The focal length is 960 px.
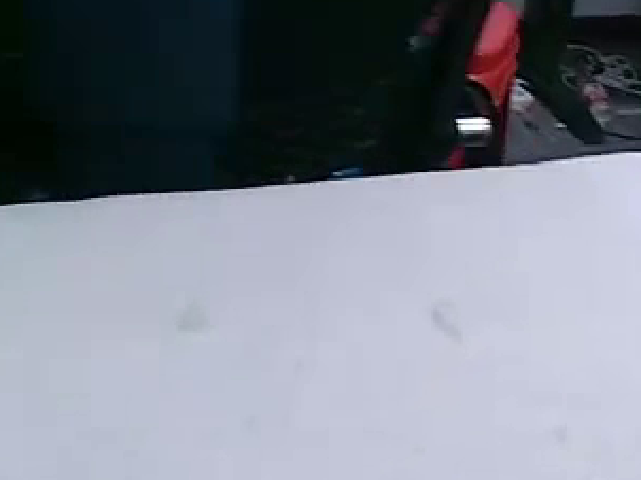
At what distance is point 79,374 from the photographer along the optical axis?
14.36 inches

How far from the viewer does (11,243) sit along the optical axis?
432 mm

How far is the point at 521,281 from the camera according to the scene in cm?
41.0

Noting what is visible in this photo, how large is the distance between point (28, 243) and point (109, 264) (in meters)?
0.041

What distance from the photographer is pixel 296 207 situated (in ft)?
1.487

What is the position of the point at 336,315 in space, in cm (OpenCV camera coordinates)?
(0.7, 3.1, 39.2)

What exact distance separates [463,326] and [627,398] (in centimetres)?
7.0

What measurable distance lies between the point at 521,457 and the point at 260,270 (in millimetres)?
142

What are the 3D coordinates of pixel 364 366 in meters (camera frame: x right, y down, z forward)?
(0.017, 0.049, 0.368)

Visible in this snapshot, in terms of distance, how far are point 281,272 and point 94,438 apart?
114mm

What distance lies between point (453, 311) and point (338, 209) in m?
0.086

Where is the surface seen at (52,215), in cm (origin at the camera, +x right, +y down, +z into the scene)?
(-12.4, -1.1, 44.9)

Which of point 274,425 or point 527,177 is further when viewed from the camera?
point 527,177

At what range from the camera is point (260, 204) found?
455mm

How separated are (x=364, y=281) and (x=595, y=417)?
11.3cm

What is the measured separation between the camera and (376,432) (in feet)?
1.122

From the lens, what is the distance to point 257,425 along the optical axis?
13.53 inches

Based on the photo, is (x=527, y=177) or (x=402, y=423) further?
(x=527, y=177)

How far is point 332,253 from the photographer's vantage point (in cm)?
42.5

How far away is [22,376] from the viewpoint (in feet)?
1.197
